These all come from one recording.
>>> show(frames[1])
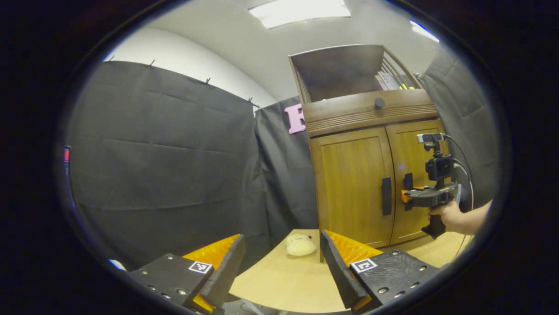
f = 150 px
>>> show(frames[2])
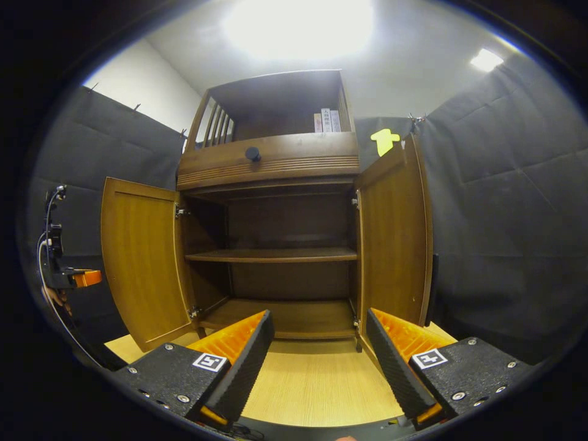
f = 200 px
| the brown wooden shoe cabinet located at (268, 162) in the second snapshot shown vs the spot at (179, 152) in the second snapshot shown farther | spot at (179, 152) in the second snapshot shown |
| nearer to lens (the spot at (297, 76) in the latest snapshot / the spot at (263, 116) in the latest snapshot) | spot at (297, 76) in the latest snapshot |
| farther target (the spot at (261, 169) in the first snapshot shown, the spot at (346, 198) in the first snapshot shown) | spot at (261, 169) in the first snapshot shown |
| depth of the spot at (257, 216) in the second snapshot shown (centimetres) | 87.6 |
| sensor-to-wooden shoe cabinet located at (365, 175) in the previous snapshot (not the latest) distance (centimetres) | 41.6 |
